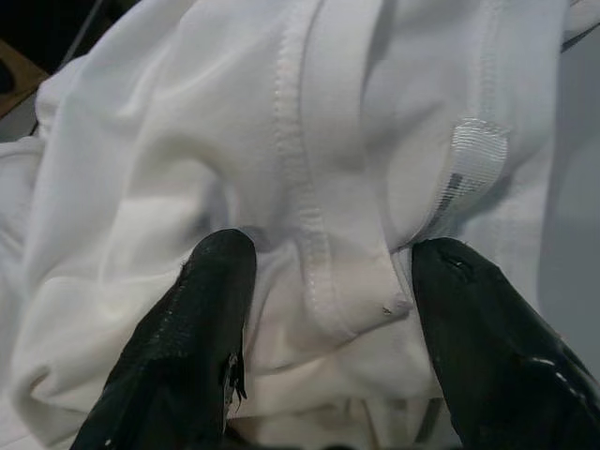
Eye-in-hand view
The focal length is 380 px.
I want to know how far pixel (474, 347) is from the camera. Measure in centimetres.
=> 7.0 centimetres or so.
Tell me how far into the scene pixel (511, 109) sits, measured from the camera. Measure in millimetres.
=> I'd estimate 93 millimetres.
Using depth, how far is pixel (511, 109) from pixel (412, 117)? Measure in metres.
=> About 0.026 metres apart.
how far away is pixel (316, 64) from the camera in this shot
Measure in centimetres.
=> 8.1 centimetres, roughly.
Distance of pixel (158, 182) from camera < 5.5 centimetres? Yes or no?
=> No
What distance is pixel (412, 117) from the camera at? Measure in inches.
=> It's roughly 3.5 inches from the lens.
